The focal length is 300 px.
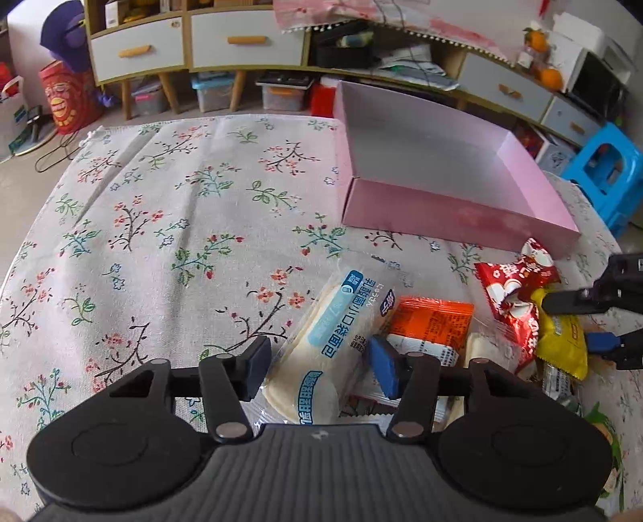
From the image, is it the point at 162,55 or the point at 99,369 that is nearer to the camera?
the point at 99,369

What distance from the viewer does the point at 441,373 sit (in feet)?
0.299

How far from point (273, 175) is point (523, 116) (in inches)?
49.13

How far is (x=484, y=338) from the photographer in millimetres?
146

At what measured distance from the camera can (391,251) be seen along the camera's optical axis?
21.5 cm

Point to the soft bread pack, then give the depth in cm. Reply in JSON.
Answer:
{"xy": [322, 353], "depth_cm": 13.4}

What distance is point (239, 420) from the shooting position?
64mm

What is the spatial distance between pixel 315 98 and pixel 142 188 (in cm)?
86.9

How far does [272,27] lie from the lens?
671 mm

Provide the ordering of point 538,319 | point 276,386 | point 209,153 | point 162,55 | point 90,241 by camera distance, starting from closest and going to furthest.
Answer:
point 276,386
point 538,319
point 90,241
point 209,153
point 162,55

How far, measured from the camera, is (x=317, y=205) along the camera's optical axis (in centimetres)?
23.1

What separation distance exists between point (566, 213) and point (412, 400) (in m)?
0.303

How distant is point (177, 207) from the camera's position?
212 mm

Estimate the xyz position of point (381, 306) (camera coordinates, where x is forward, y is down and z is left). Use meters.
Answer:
(0.155, 0.017, -0.033)

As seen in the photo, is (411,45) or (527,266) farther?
(411,45)

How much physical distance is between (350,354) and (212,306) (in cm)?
8.9

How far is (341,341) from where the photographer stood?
138mm

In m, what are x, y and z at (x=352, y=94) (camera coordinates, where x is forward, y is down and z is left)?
(0.298, -0.204, -0.038)
